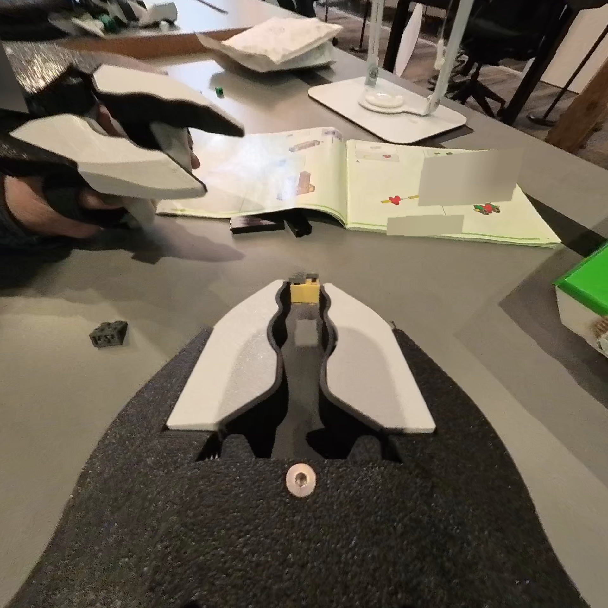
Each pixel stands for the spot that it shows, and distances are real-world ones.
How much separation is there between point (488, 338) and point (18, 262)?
14.77 inches

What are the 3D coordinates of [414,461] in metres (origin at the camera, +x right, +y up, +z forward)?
(0.024, -0.035, 0.056)

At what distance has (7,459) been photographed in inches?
5.32

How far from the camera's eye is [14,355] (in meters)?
0.166

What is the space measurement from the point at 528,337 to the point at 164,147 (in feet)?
0.972

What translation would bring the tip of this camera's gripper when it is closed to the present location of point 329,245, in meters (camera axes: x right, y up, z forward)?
(0.024, 0.045, 0.093)

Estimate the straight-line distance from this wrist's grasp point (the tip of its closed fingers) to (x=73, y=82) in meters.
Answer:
0.177

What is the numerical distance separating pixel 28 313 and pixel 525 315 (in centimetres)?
37.2

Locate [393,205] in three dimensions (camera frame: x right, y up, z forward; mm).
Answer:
(94, 103, 267)

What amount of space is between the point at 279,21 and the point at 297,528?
0.746m

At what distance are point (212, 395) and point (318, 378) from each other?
0.105m

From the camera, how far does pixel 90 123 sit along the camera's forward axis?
132 millimetres

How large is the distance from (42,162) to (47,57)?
0.271 feet

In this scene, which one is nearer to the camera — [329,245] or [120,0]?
[329,245]

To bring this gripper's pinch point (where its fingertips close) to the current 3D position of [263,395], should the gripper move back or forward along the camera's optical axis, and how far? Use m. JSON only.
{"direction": "back", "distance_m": 0.073}

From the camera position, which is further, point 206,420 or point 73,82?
point 73,82

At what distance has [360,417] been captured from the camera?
6.5 centimetres

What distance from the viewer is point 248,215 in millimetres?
245

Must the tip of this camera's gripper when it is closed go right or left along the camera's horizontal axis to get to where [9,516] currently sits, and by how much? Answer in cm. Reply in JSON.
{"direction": "left", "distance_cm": 14.2}

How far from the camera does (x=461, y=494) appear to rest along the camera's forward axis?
0.167 feet

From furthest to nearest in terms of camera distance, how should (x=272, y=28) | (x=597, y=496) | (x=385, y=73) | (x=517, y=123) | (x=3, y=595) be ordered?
(x=517, y=123) → (x=385, y=73) → (x=272, y=28) → (x=597, y=496) → (x=3, y=595)

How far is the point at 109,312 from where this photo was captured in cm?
18.7

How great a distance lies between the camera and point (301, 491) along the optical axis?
0.052 metres

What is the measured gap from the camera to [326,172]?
0.886 ft

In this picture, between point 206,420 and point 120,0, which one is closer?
point 206,420

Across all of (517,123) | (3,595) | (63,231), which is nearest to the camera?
(3,595)

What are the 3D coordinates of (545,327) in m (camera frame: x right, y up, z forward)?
(0.184, -0.018, 0.194)
